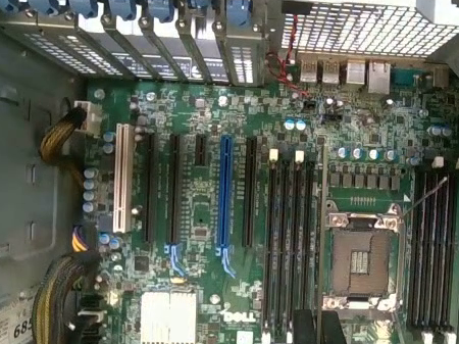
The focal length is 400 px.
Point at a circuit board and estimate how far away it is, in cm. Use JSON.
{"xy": [332, 148], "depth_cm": 33.8}
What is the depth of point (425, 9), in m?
0.196
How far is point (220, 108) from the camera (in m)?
0.332
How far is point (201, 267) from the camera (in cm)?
33.5
